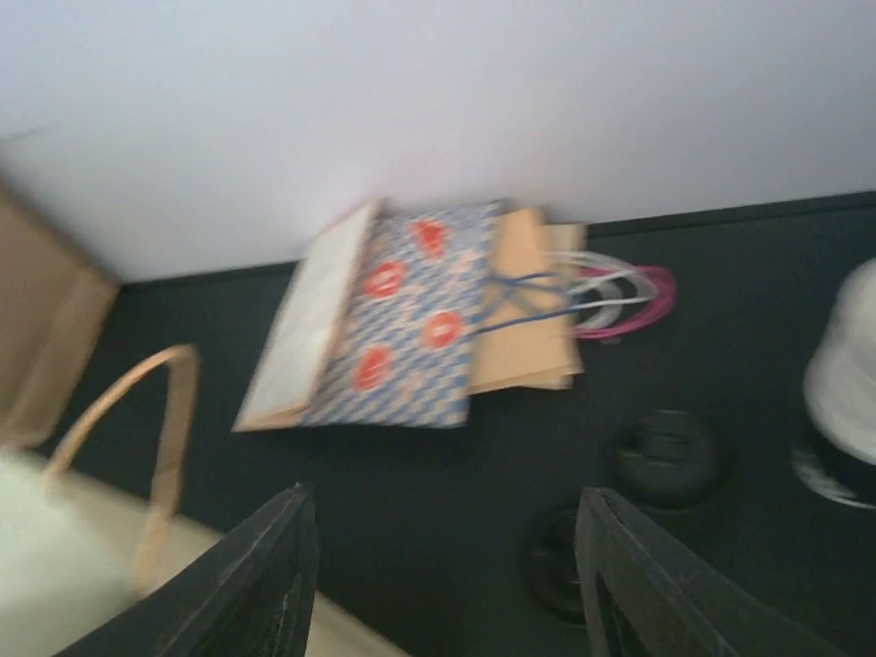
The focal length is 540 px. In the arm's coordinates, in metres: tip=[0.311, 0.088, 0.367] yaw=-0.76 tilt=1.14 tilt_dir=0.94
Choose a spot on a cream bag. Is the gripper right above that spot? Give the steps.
Cream bag: at (65, 582)
Where the gripper would land: below the image
Offset right in the image ~ -0.298 m
Offset up in the image ~ 0.046 m
Image right, in the arm's axes = (cos(yaw), sin(yaw)) = (cos(-0.76), sin(-0.76)) = (0.725, -0.689)
Image up, in the arm's axes = (-sin(yaw), cos(yaw)) = (0.689, 0.725)
Move = offset right * image right + offset up * image up = -0.298 * (0.725, -0.689) + 0.046 * (0.689, 0.725) = (-0.184, 0.239) m
New position = tip + move = (0.311, 0.088) + (-0.184, 0.239) = (0.127, 0.327) m
Length of the move = sqrt((-0.184)**2 + 0.239**2) = 0.302 m
Lined up (within 0.02 m)? 0.302 >= 0.02, so no
